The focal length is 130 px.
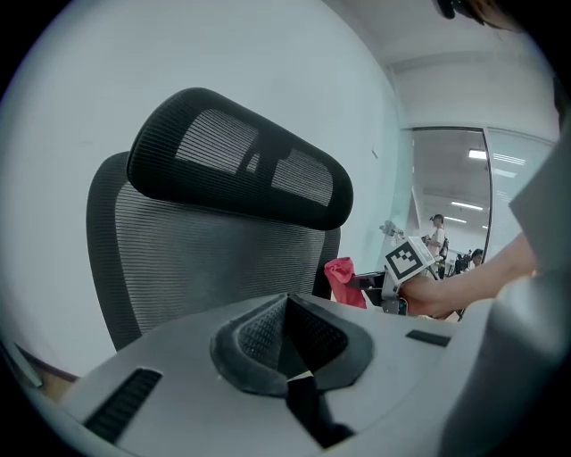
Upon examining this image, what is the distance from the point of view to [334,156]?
17.71 inches

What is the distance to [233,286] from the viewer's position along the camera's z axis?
0.692 feet

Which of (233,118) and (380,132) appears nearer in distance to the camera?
(233,118)

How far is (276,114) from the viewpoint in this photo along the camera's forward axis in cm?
30.1

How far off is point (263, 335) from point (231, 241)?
16.2 cm

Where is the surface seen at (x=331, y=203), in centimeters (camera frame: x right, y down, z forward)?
(8.8, -4.8, 25.6)

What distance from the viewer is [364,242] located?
0.708m

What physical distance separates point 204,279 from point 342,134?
2.099ft

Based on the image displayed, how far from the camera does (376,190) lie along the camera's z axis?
2.296ft

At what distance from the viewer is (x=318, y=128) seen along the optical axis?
1.267 feet

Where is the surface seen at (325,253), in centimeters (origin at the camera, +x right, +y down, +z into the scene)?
(10.0, 6.7, 34.0)

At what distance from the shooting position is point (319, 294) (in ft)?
1.152

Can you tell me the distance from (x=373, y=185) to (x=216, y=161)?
79.1 cm

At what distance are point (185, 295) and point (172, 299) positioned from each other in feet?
0.069

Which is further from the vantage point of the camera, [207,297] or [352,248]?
[352,248]

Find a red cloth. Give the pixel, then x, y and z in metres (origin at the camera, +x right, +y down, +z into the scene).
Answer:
[343,281], at (0.138, 0.129, 0.300)

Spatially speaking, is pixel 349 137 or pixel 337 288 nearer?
pixel 337 288

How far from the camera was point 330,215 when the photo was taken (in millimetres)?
263
